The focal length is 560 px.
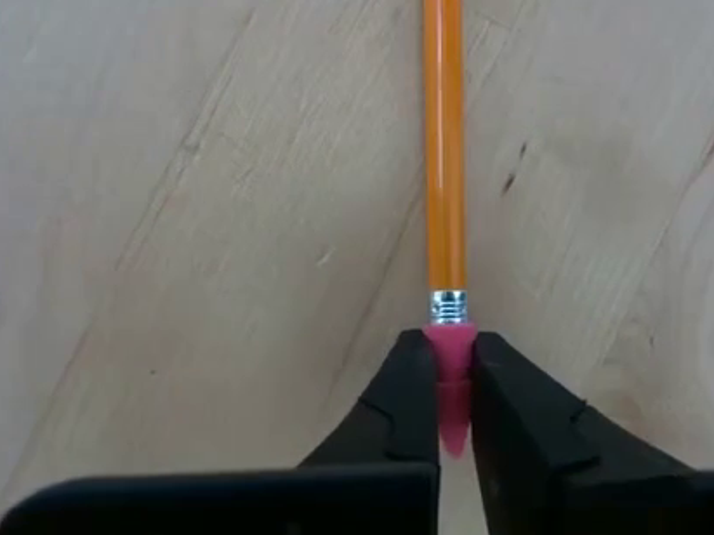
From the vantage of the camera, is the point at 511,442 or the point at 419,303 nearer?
the point at 511,442

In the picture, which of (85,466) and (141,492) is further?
(85,466)

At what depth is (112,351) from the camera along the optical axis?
108 mm

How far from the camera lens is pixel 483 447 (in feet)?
0.272

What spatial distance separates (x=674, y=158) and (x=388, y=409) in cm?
8.0

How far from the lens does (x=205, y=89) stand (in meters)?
0.108

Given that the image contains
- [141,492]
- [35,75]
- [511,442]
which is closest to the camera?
[141,492]

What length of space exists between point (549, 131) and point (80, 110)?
0.290 feet

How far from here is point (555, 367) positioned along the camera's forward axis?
0.108 m

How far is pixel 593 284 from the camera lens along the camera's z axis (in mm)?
108

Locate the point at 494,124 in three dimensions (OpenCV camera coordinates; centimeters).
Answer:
(2.7, -2.8, 10.8)

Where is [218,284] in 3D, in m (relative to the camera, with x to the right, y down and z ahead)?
(-0.026, 0.003, 0.108)

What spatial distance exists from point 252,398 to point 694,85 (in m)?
0.107

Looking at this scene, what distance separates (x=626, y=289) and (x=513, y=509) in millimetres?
58

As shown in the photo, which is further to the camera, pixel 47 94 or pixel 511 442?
pixel 47 94

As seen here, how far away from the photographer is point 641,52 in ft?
0.355

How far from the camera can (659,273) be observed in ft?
0.356

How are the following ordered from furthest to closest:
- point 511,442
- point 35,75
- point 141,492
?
point 35,75, point 511,442, point 141,492

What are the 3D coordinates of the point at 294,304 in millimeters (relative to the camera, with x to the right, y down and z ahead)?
(-12, 7, 108)

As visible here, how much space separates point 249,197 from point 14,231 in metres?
0.043

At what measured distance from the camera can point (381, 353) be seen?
0.355 ft

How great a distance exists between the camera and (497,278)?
0.108 meters

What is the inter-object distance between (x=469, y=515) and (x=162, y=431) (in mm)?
61
